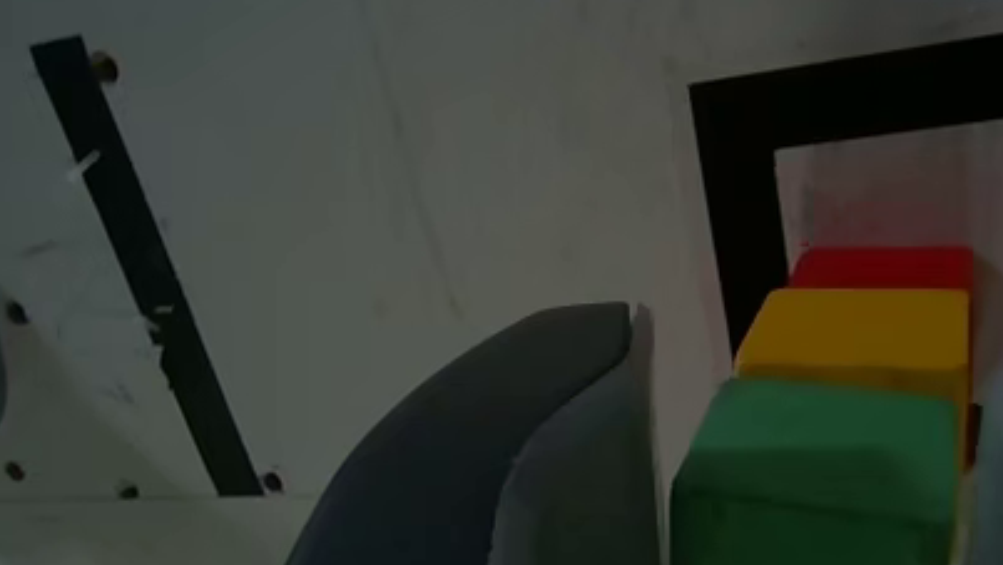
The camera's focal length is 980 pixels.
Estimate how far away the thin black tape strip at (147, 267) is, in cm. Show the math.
Physical span ≈ 14.9 cm
Edges: (53, 40), (240, 493)
Apparent span = √((240 − 53)² + (493 − 40)²) = 490 px
Distance = focal length × physical span / apparent span = 980 × 14.9 / 490 = 29.8 cm
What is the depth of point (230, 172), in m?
0.278
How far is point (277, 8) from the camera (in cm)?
25.2
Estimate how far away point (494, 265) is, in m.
0.267
